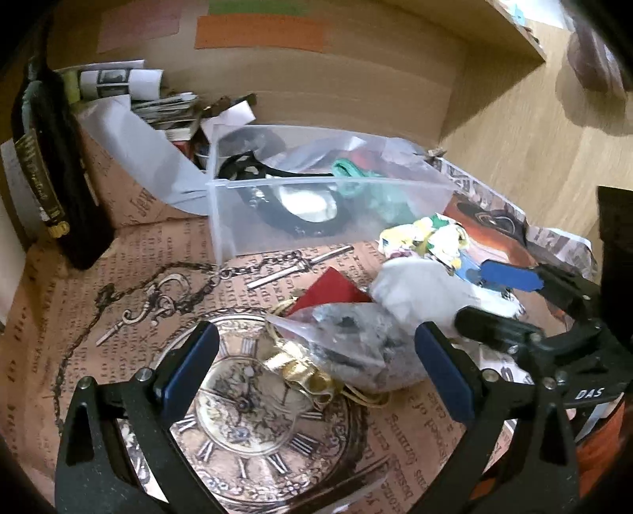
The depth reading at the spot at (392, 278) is 15.4 centimeters.
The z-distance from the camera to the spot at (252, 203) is 16.9 centimeters.
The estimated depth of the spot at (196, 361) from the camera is 7.9 centimeters.
